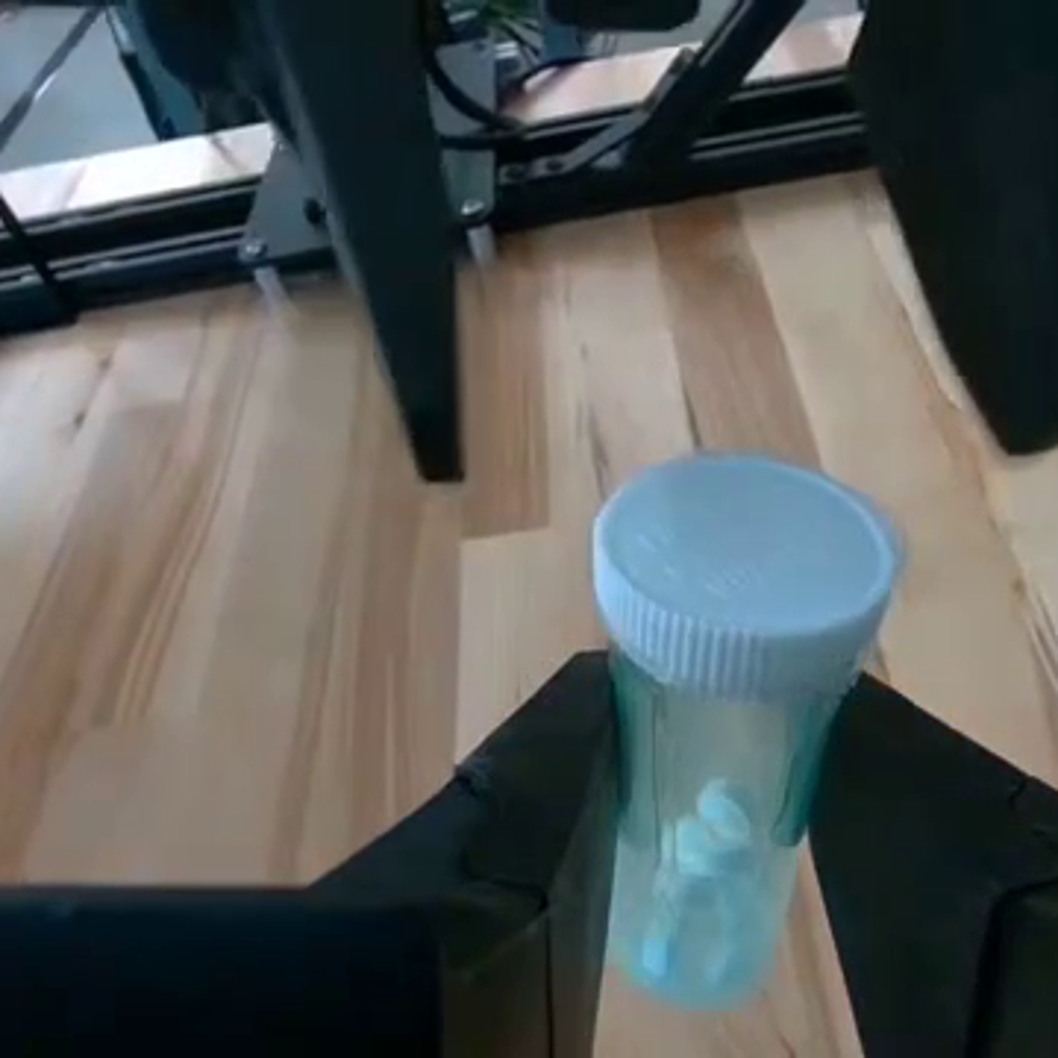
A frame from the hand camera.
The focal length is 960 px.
The estimated width of the white cap at (745,553) is 2.7 centimetres.
Measured from the camera, the white cap at (745,553) is 8.6 centimetres away.
